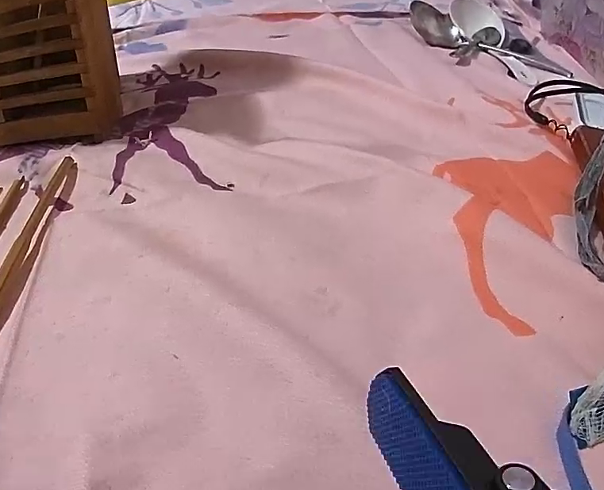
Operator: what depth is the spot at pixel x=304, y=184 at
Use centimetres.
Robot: It's 24.2 cm away.
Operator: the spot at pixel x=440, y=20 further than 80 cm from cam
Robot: no
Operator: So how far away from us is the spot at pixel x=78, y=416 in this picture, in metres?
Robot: 0.136 m from the camera.
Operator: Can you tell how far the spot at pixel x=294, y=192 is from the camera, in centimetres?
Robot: The depth is 23.7 cm.
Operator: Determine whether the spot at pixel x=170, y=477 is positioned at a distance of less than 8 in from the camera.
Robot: yes
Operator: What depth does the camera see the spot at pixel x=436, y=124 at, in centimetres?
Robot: The depth is 29.6 cm.
